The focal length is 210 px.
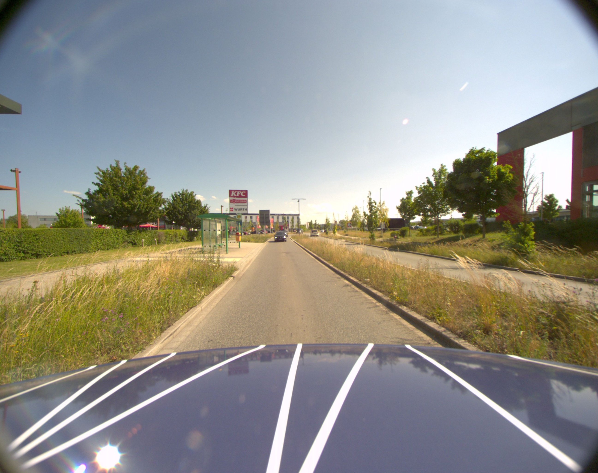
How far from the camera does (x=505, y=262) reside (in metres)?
9.24

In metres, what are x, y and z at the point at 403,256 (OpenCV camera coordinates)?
(6.80, 1.17, 13.77)

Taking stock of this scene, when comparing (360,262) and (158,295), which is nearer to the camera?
(158,295)

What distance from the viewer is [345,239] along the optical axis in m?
33.1

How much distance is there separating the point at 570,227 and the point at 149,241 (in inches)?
1144

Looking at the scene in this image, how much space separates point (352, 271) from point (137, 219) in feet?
55.5

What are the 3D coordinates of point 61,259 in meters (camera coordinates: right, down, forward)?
(-12.05, 1.03, 10.61)

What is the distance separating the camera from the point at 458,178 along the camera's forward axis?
18554mm

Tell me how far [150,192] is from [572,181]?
3492cm

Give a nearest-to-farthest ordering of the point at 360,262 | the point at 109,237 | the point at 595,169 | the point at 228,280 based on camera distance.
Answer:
the point at 228,280 < the point at 360,262 < the point at 109,237 < the point at 595,169

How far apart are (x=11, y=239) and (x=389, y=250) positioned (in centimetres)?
2176

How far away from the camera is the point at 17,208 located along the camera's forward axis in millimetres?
14685

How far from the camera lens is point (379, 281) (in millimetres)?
5448

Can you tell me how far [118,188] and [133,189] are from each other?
895 mm

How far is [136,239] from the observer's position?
16313 millimetres

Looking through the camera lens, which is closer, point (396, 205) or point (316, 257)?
point (316, 257)

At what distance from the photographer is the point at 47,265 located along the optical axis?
29.1 ft

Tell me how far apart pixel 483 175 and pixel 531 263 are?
415 inches

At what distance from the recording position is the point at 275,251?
17229mm

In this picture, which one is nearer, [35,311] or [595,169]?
[35,311]

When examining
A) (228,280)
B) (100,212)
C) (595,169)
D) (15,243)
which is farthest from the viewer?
(595,169)

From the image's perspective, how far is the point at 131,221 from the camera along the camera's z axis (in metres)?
15.7

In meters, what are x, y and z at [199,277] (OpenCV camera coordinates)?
(-2.89, 1.12, 6.05)
